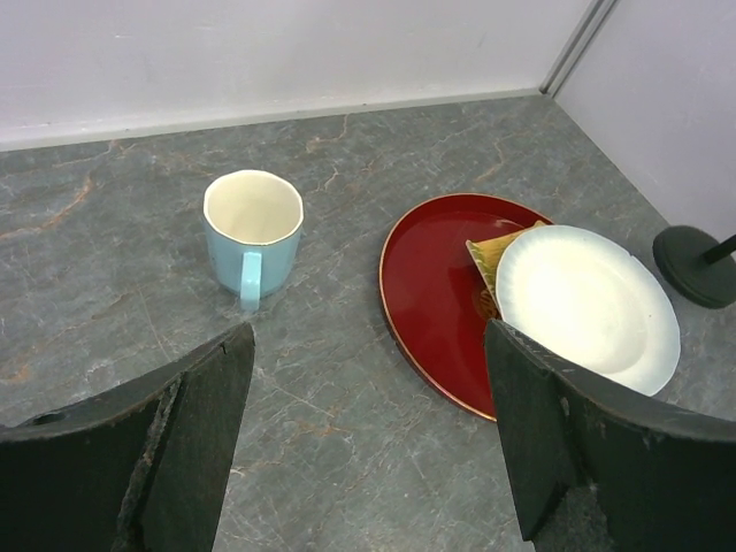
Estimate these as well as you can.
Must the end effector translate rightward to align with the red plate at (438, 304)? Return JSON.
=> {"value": true}
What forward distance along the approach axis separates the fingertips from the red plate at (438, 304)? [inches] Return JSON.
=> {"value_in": 8.6}
